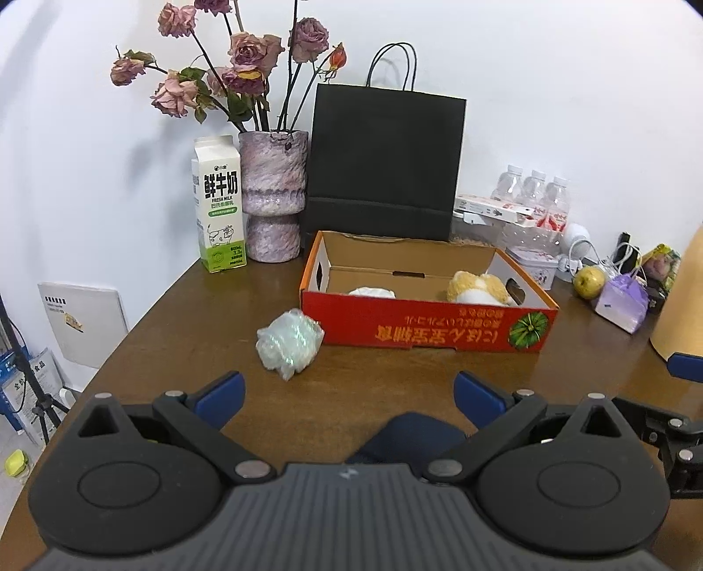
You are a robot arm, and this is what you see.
Question: Depth check: which is nearer the camera, pixel (119, 330) or pixel (545, 50)?
Answer: Pixel (545, 50)

Question: With pixel (230, 347) as zero, what's the depth of pixel (428, 110)?
Answer: Around 9.5 cm

Question: From this vantage point, how far off is pixel (213, 155)?
Answer: Around 46.3 cm

Question: Tell me the distance from the viewpoint to pixel (252, 359).
Answer: Around 35.0 cm

